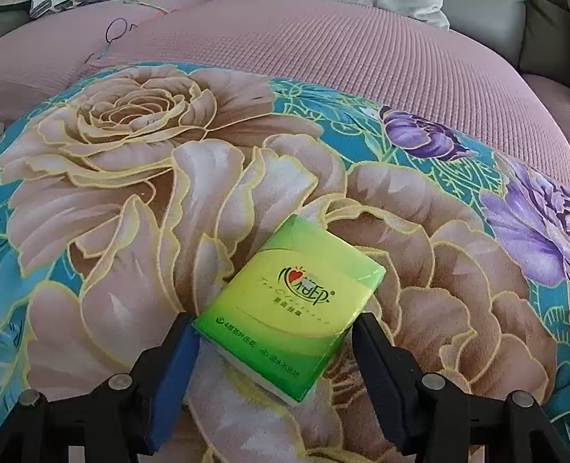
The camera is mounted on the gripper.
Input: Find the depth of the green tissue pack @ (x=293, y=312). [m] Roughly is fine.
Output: I'd say 0.11 metres.
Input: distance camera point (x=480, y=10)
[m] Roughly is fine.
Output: 0.53 metres or so.
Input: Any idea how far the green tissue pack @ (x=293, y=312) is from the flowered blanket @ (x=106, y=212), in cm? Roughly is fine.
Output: About 11 centimetres.
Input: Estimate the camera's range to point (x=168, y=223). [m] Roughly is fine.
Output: 0.15 metres or so.
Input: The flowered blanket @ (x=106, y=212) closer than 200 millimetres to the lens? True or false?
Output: true
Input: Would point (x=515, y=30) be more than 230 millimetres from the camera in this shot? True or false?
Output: true
